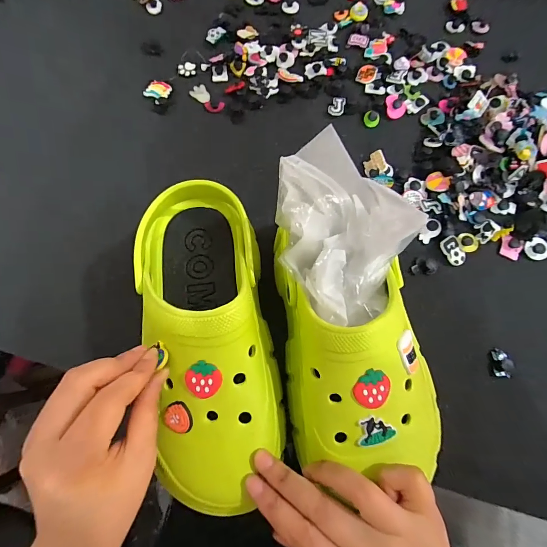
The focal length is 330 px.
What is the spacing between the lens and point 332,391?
225mm

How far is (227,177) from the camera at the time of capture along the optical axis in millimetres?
401

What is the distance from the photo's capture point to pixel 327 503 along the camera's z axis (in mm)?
205

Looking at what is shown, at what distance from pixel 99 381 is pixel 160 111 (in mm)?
350

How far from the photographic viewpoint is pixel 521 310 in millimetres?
341

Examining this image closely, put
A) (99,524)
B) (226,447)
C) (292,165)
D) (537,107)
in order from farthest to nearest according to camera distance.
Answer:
(537,107) > (292,165) > (226,447) > (99,524)

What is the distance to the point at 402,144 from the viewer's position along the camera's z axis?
1.324ft

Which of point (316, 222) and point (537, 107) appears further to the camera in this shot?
point (537, 107)

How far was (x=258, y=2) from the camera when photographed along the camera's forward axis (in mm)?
477

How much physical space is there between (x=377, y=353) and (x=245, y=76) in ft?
1.273

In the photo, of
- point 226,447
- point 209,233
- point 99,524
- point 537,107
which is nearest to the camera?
point 99,524

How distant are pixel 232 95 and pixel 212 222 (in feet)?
0.705

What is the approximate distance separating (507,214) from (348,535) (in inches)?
13.88

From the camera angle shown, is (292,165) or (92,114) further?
(92,114)

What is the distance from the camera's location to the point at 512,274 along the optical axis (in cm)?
35.0

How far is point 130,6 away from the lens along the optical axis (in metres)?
0.476

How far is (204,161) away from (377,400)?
325 mm

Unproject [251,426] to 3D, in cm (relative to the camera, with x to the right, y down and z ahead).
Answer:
(-1.6, 10.7, 23.2)

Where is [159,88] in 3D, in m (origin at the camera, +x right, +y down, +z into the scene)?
(-0.144, -0.235, 0.423)

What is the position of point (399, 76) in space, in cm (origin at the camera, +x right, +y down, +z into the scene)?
(15.9, -24.8, 42.0)

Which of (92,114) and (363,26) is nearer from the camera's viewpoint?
(92,114)

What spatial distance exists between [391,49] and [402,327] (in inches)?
15.80

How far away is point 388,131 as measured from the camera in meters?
0.413
